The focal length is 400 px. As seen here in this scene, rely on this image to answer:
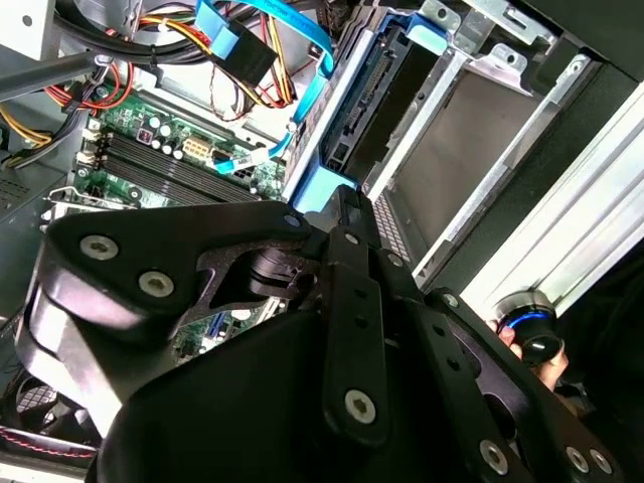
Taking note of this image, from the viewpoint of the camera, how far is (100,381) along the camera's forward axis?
0.065 m

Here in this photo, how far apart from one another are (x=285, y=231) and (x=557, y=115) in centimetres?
13.4

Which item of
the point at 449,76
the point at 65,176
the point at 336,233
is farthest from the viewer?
the point at 65,176

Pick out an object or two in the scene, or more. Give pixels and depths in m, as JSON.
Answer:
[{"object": "cage", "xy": [453, 130], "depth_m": 0.284}, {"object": "round button", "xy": [530, 324], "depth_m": 0.412}]

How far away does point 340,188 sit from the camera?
158 millimetres

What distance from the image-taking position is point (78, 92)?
265mm

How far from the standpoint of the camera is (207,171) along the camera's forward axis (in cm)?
33.2

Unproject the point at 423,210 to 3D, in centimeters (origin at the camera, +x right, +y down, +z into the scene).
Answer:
(7.3, -2.0, 28.2)

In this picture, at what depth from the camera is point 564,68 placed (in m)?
0.159

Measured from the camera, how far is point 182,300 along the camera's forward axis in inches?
2.83

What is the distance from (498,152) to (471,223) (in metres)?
0.052

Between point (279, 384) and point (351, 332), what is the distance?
0.059 feet

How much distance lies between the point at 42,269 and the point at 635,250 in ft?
1.708

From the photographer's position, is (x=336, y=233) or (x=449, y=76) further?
(x=449, y=76)

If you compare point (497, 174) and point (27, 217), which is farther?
point (27, 217)

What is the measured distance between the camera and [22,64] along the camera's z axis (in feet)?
0.673

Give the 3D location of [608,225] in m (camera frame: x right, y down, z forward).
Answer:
(0.290, -0.014, 0.397)

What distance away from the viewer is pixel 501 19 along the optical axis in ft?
0.493
